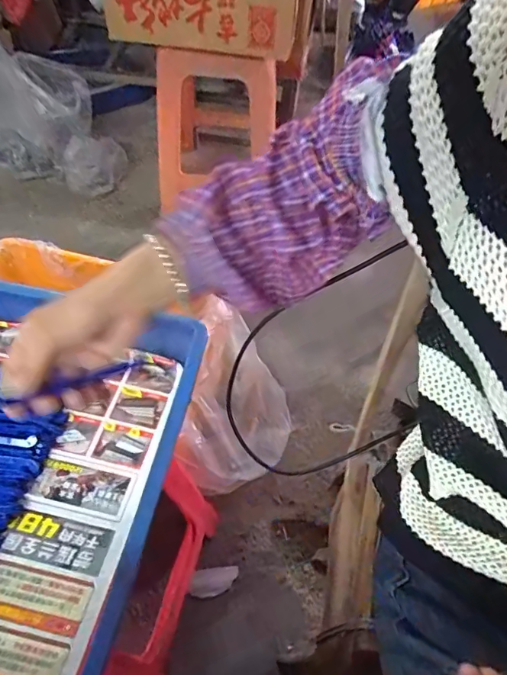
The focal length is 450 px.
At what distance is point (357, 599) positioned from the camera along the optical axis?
1.481 ft

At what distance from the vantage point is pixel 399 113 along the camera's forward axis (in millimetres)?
281

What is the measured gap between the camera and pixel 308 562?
83.6 centimetres

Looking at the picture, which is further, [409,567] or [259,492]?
[259,492]

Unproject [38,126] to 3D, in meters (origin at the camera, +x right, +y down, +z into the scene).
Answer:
(-0.589, -0.573, 1.297)

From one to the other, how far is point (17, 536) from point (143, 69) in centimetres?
162.1

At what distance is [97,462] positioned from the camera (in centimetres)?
45.6

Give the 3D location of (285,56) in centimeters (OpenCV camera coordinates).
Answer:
(7.8, -65.3, 111.3)

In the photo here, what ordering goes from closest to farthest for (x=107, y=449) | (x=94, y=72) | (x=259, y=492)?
(x=107, y=449)
(x=259, y=492)
(x=94, y=72)

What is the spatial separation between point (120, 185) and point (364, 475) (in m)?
1.15

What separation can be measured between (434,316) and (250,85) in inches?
45.50

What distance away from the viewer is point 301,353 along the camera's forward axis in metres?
1.06

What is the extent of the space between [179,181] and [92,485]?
1007mm

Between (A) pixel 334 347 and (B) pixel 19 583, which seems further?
(A) pixel 334 347

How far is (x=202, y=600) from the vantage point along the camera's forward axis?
30.31 inches

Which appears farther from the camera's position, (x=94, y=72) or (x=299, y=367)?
(x=94, y=72)

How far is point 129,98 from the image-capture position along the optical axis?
157.9 centimetres

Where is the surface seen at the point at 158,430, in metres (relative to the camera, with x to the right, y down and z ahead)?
(-0.103, 0.104, 0.482)

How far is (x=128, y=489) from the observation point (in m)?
0.44

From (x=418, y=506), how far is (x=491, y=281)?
0.706 feet

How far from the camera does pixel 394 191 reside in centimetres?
30.1

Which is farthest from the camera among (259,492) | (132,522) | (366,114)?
(259,492)

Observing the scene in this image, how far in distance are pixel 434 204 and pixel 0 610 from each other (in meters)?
0.46
